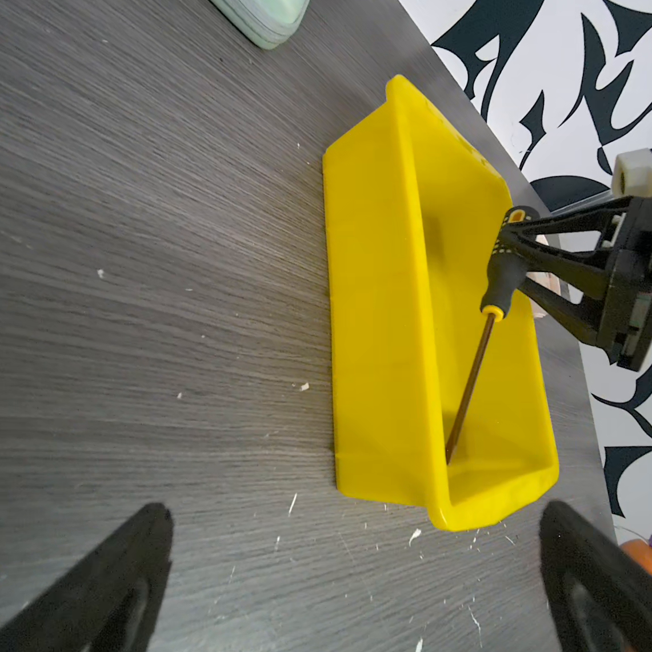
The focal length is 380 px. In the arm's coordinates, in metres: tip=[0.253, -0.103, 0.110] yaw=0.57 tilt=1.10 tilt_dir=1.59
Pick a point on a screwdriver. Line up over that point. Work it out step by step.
Screwdriver: at (503, 264)
Going straight down, the gripper lands at: (166, 515)
Error right in the picture ~ 0.166 m
Error up in the picture ~ 0.141 m
Picture right, in the arm's axes = (cos(yaw), sin(yaw)) = (cos(0.57), sin(0.57)) = (0.842, 0.540)
Picture up, in the arm's axes = (-sin(yaw), cos(yaw)) = (-0.540, 0.842)
Move = error right * picture right + error up * picture up = 0.166 * (0.842, 0.540) + 0.141 * (-0.540, 0.842) = (0.064, 0.208) m
New position = tip + move = (0.253, -0.103) + (0.064, 0.208) = (0.317, 0.105) m
Distance to move = sqrt(0.064**2 + 0.208**2) = 0.218 m
Lined up before the move (within 0.02 m)? 0.218 >= 0.02, so no
